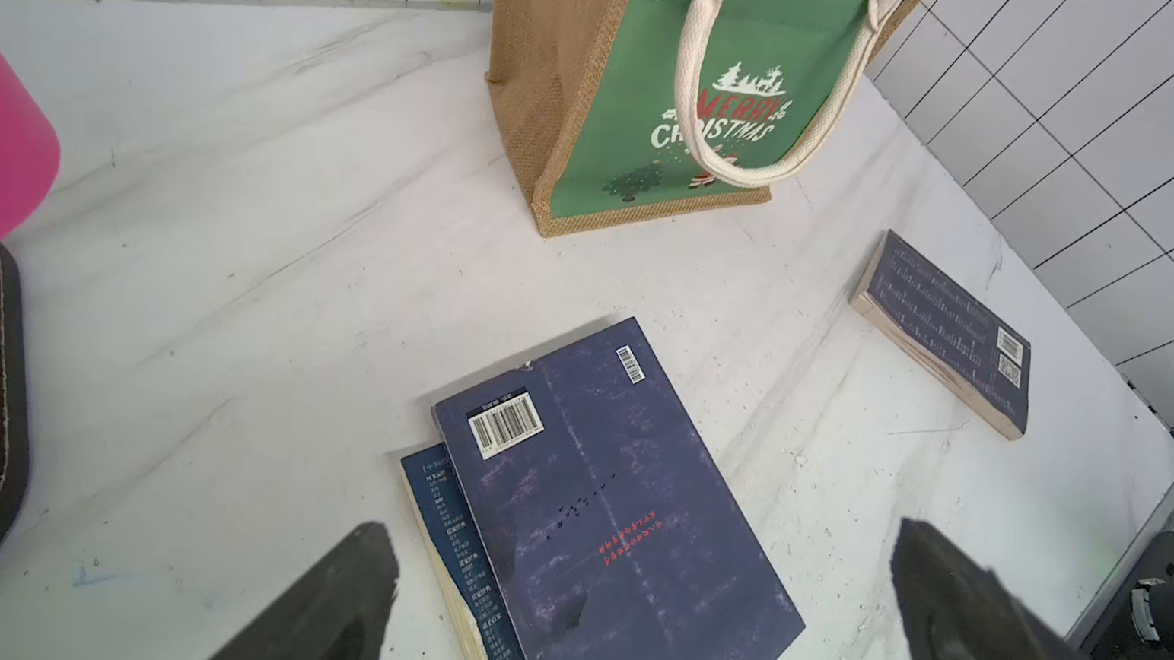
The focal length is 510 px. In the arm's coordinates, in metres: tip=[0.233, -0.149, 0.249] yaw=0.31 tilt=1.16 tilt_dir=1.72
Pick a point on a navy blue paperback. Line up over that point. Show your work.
Navy blue paperback: pixel (437, 495)
Going straight down, the gripper lands at: (486, 632)
Gap right in the picture ≈ -0.036 m
Gap up in the picture ≈ 0.058 m
Picture right, in the arm's axes = (cos(yaw), sin(yaw)) = (cos(0.31), sin(0.31)) = (0.952, 0.305)
Picture up, in the arm's axes = (-sin(yaw), cos(yaw)) = (-0.305, 0.952)
Move = gap right × picture right + gap up × picture up = -0.036 × (0.952, 0.305) + 0.058 × (-0.305, 0.952) = (-0.052, 0.044) m
Goal = tip + move = (0.233, -0.149) + (-0.052, 0.044) = (0.181, -0.105) m
Distance to move = √((-0.052)² + 0.044²) = 0.068 m
Lined up already (within 0.02 m)? 0.068 ≥ 0.02, so no
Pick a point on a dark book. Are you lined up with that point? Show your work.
Dark book: pixel (650, 609)
Going straight down, the gripper lands at: (486, 632)
Gap right in the picture ≈ 0.084 m
Gap up in the picture ≈ 0.011 m
Picture right, in the arm's axes = (cos(yaw), sin(yaw)) = (cos(0.31), sin(0.31)) = (0.952, 0.305)
Picture up, in the arm's axes = (-sin(yaw), cos(yaw)) = (-0.305, 0.952)
Move = gap right × picture right + gap up × picture up = 0.084 × (0.952, 0.305) + 0.011 × (-0.305, 0.952) = (0.077, 0.036) m
Goal = tip + move = (0.233, -0.149) + (0.077, 0.036) = (0.310, -0.113) m
Distance to move = √(0.077² + 0.036²) = 0.085 m
Lined up (within 0.02 m)? 0.085 ≥ 0.02, so no
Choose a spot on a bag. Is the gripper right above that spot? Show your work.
Bag: pixel (681, 61)
Going straight down, the gripper lands at: (486, 632)
Gap right in the picture ≈ 0.043 m
Gap up in the picture ≈ 0.232 m
Picture right, in the arm's axes = (cos(yaw), sin(yaw)) = (cos(0.31), sin(0.31)) = (0.952, 0.305)
Picture up, in the arm's axes = (-sin(yaw), cos(yaw)) = (-0.305, 0.952)
Move = gap right × picture right + gap up × picture up = 0.043 × (0.952, 0.305) + 0.232 × (-0.305, 0.952) = (-0.030, 0.234) m
Goal = tip + move = (0.233, -0.149) + (-0.030, 0.234) = (0.203, 0.085) m
Distance to move = √((-0.030)² + 0.234²) = 0.236 m
Lined up (within 0.02 m)? 0.236 ≥ 0.02, so no
